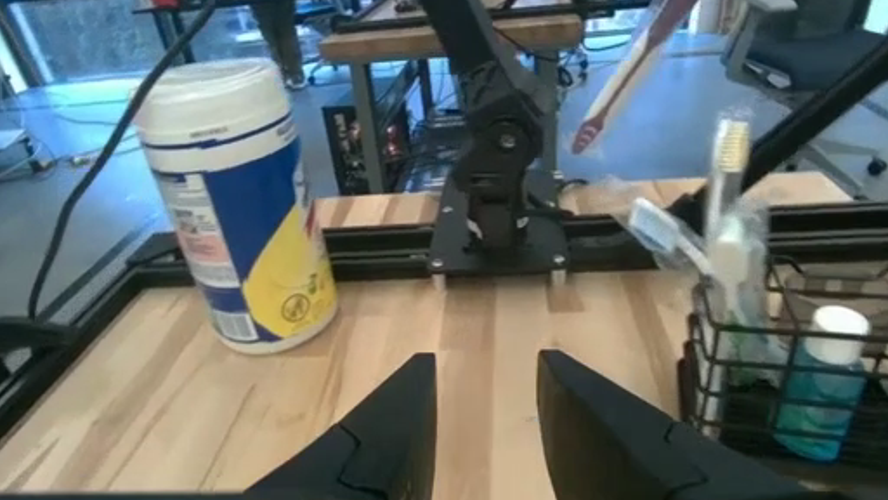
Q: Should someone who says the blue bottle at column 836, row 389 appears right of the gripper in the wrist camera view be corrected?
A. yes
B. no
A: B
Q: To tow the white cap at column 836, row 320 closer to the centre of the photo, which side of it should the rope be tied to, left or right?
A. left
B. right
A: A
